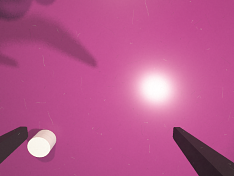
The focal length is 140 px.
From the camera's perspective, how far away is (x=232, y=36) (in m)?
0.229

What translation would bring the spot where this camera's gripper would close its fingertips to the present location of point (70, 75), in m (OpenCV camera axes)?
(-0.069, -0.052, 0.142)

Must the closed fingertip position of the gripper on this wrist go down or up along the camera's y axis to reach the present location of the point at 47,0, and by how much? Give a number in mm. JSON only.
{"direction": "up", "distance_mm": 165}

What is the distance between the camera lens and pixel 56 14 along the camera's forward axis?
0.709ft

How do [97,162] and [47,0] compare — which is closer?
[47,0]

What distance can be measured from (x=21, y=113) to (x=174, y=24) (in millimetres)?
308

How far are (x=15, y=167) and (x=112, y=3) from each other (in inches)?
13.82

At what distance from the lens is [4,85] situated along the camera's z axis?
9.31 inches

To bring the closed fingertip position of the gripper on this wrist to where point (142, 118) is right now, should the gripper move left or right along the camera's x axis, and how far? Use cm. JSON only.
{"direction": "right", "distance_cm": 5.7}

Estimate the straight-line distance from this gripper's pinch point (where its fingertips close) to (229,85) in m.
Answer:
0.265

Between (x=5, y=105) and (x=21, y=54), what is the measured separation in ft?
0.319

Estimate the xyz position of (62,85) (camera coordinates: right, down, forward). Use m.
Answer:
(-0.096, -0.004, 0.239)

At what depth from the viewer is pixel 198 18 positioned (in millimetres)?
223

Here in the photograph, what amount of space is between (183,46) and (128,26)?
0.323ft

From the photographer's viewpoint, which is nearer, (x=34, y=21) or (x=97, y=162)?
(x=34, y=21)

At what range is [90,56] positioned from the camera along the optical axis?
230 millimetres

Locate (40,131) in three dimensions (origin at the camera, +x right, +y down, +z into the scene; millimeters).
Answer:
(-142, 79, 253)

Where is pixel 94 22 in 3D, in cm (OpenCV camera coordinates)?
(-3.6, -10.5, 22.0)

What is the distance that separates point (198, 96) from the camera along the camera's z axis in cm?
24.9

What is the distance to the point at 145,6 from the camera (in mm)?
217

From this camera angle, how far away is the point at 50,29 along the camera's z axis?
22.0cm

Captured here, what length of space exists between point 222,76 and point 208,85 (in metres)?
0.028

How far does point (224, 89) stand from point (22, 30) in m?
0.360

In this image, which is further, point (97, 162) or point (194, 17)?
point (97, 162)

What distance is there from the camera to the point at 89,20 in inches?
8.63
